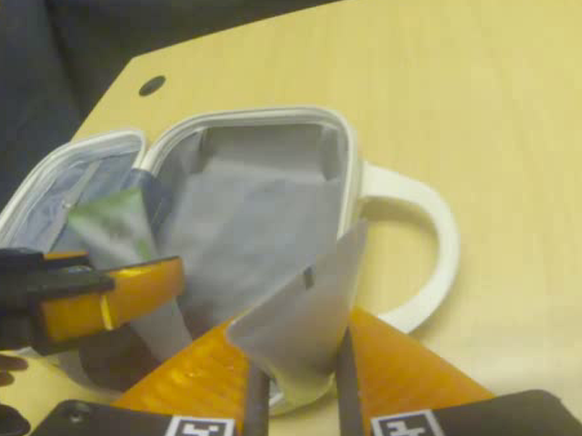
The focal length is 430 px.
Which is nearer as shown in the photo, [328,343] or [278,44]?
[328,343]

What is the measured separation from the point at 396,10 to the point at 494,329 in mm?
517

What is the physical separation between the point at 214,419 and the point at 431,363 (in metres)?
0.062

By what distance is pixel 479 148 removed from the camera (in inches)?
13.87

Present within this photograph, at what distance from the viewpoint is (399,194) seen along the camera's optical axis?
31.9cm

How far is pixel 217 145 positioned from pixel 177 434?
1.217ft

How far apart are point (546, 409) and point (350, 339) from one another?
0.222ft

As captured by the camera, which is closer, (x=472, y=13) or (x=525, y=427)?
(x=525, y=427)

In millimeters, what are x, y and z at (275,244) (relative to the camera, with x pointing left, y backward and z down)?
(13, -355, 25)

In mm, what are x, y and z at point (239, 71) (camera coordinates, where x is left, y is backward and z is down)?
(78, -601, -248)

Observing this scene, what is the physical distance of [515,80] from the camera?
14.95 inches

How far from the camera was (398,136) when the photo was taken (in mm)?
400

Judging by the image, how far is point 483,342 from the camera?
25.9 cm

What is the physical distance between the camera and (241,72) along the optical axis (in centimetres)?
59.4

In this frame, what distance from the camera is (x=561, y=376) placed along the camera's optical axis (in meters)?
0.220

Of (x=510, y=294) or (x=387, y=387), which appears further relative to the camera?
(x=510, y=294)

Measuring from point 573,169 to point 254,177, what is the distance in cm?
29.5

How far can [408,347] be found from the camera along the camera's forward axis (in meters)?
0.122

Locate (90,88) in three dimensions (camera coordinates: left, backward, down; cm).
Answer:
(51.4, -95.4, -36.1)

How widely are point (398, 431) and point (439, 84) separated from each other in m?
0.426

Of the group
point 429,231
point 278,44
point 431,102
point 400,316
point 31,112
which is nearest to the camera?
point 400,316

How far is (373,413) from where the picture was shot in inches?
3.56

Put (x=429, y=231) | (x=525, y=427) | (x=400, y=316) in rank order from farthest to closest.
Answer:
1. (x=429, y=231)
2. (x=400, y=316)
3. (x=525, y=427)
